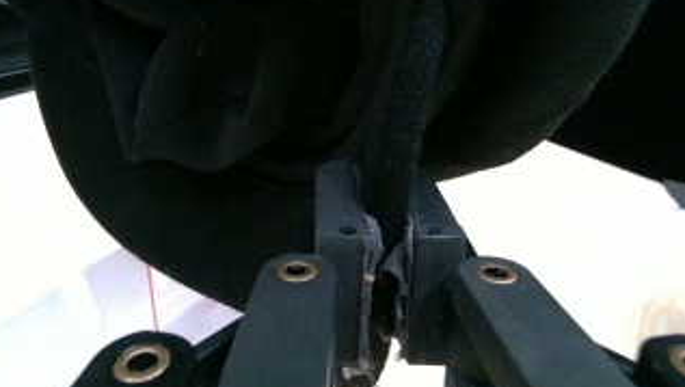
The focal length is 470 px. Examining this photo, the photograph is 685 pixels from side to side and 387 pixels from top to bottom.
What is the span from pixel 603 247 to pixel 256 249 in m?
0.297

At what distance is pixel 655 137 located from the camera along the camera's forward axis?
506 millimetres

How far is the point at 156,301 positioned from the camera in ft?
0.747

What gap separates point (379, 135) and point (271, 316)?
38 millimetres

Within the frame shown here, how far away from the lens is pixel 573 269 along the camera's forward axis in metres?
0.337

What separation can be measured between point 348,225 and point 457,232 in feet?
0.062

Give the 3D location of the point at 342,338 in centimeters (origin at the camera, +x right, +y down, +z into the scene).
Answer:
(0.0, 2.5, 8.4)

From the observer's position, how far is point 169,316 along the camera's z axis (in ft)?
0.779

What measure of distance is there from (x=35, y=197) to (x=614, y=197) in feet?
1.543

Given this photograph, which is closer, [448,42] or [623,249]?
[448,42]

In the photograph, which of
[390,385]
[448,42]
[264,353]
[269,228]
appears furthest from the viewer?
[390,385]

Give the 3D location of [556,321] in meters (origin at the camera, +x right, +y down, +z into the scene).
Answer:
(0.029, 0.017, 0.064)

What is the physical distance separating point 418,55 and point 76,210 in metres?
0.311

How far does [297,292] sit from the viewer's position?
6.8cm

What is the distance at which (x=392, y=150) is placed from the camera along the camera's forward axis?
8.3 cm

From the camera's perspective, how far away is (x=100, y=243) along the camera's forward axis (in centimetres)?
29.7

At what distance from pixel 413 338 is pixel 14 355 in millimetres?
167

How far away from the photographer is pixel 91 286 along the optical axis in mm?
195

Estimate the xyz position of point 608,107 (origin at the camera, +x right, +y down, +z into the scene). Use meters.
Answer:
(0.299, -0.098, 0.529)

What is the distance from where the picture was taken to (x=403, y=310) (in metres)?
0.088

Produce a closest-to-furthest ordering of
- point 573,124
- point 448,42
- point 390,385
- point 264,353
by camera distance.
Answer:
1. point 264,353
2. point 448,42
3. point 390,385
4. point 573,124

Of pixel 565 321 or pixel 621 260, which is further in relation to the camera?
pixel 621 260

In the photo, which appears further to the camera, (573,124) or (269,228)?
(573,124)
